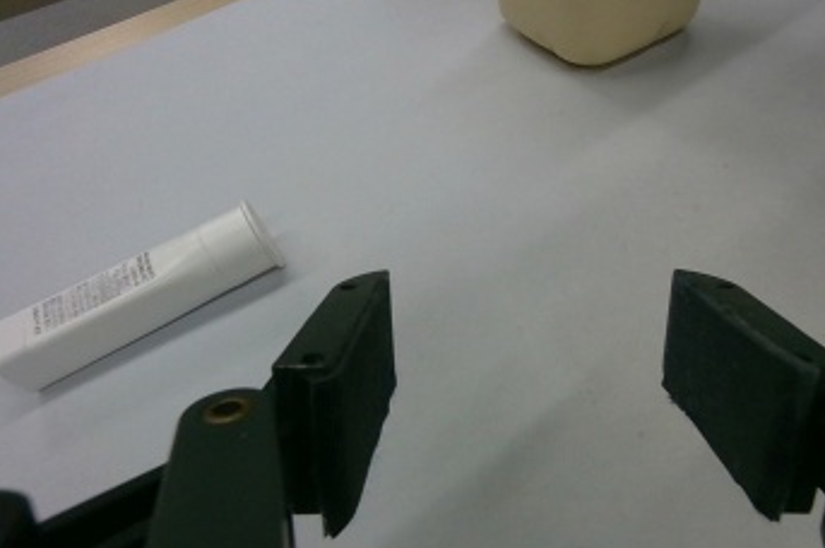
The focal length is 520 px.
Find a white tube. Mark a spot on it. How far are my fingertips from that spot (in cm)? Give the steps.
Where the fingertips would meet: at (532, 306), depth ≈ 11.4 cm
White tube: at (44, 342), depth ≈ 16.1 cm
Ahead = object depth - fingertip depth = 16.1 - 11.4 = 4.7 cm
Right of the fingertips ≈ -14.8 cm
Down from the fingertips ≈ 1.4 cm
Total distance = √(ahead² + right² + down²) = √(4.7² + (-14.8)² + 1.4²) = 15.6 cm
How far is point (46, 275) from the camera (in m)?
0.203
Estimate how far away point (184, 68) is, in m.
0.291
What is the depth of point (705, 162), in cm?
21.0
